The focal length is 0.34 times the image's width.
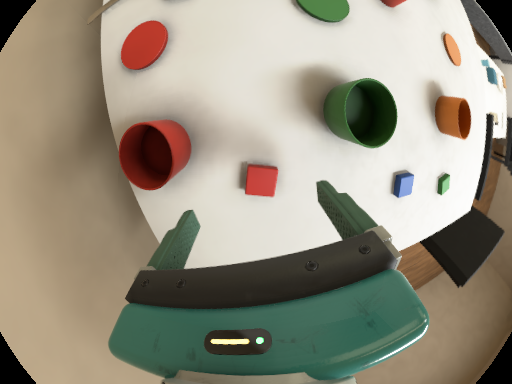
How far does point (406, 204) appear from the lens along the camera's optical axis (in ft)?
0.742

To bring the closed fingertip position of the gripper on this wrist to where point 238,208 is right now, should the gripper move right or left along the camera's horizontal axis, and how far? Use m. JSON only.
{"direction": "left", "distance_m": 0.021}

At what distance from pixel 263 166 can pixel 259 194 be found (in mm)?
32

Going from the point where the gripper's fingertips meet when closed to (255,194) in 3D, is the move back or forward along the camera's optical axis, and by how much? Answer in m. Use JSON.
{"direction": "forward", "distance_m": 0.046}

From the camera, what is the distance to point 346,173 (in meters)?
0.204

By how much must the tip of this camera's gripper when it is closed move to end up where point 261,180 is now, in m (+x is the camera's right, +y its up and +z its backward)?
(0.007, 0.025, -0.039)

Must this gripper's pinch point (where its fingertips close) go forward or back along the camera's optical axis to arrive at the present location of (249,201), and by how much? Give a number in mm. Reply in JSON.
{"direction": "forward", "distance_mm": 66}

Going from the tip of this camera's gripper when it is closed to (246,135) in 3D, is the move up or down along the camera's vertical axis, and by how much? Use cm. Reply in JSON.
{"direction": "up", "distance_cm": 7.4}

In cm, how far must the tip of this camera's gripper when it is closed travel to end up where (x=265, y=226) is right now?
9.0

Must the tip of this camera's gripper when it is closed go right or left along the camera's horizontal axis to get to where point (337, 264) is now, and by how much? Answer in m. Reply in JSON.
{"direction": "right", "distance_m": 0.029}

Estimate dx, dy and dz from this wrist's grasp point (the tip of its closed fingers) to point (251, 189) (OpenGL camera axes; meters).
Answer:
(-0.004, 0.015, -0.044)

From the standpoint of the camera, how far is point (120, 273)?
0.368 metres

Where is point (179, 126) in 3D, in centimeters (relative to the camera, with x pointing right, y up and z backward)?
(-8.3, 7.1, -16.9)

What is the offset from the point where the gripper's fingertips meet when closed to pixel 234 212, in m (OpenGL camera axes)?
(-0.027, -0.014, -0.072)

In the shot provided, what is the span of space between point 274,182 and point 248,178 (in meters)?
0.029

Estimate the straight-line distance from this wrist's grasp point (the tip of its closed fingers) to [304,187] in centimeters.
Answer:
8.6

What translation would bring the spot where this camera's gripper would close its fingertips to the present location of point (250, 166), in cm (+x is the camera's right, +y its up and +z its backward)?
(-0.5, 3.9, -3.4)

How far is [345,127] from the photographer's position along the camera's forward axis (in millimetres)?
135

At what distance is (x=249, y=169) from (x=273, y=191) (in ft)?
0.122

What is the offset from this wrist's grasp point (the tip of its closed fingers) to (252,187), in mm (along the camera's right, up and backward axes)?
(-3, 17, -43)
